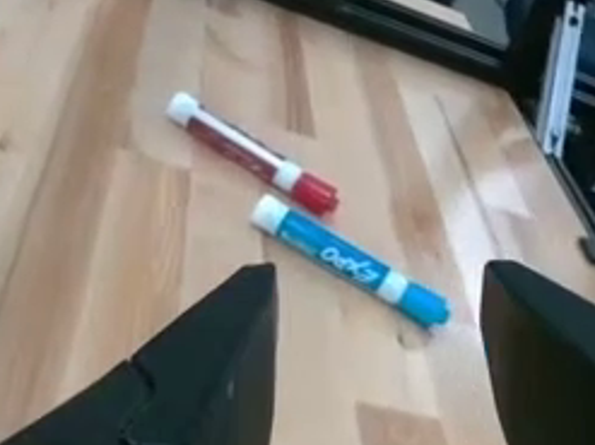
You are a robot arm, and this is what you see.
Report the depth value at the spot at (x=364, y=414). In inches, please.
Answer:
14.6 in
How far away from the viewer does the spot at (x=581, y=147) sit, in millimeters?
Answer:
823 mm
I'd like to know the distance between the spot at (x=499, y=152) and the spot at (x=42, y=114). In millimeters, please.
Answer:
383 mm
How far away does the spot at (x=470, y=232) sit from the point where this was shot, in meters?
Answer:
0.540 m
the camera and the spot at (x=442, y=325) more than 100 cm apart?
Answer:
No
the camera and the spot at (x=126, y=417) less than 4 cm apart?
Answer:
No
